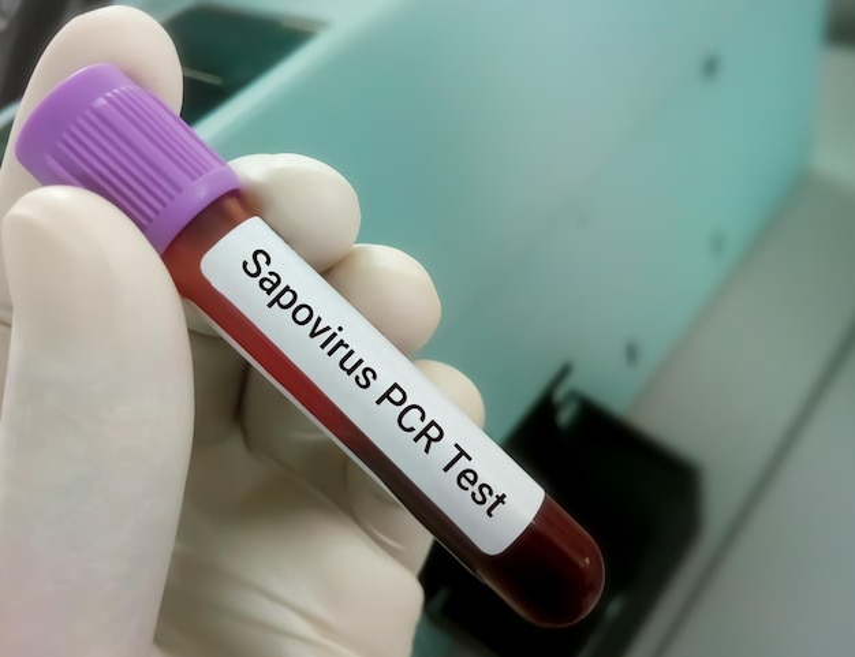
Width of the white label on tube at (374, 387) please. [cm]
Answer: 1.1 centimeters
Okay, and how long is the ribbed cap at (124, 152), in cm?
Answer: 2.0 centimeters
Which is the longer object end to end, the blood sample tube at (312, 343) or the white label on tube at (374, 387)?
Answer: the blood sample tube
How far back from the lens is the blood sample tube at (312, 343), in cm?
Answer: 13.3 centimeters
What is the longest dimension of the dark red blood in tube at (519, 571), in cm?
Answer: 6.1 centimeters
